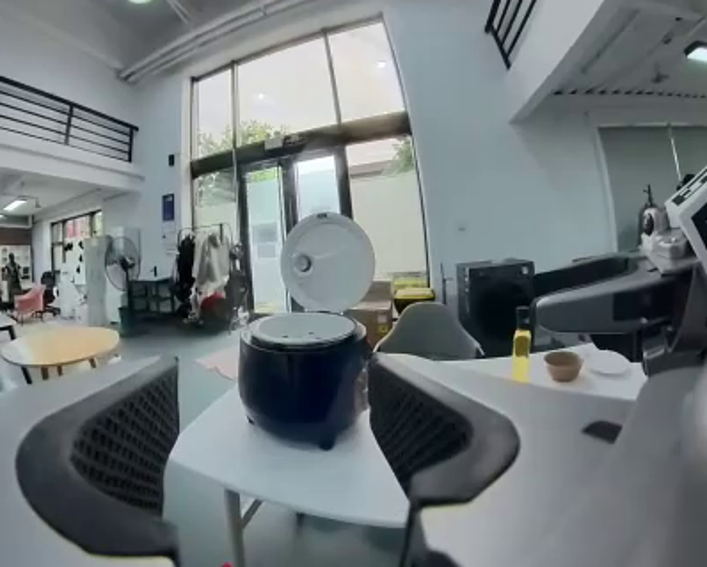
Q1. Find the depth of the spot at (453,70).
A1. 3.28 m.

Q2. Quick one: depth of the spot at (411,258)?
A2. 4.02 m.

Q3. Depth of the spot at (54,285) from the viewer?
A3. 4.82 m.

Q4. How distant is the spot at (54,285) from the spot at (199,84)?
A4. 7.04 m.

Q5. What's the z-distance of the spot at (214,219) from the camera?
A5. 4.44 m.

